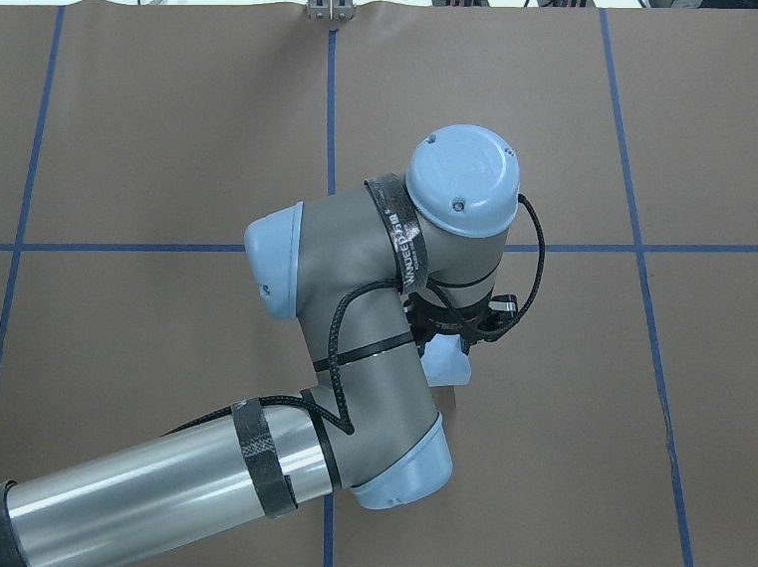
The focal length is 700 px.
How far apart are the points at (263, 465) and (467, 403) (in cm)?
42.0
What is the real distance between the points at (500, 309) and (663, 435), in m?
0.301
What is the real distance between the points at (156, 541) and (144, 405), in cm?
39.1
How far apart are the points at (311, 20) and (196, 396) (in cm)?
58.4
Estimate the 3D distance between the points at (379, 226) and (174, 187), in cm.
53.8
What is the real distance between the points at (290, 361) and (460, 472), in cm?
24.1
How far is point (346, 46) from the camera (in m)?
1.017
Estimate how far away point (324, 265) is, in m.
0.472
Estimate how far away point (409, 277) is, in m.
0.489
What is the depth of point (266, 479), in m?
0.456
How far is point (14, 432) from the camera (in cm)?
81.0
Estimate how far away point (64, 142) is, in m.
0.946
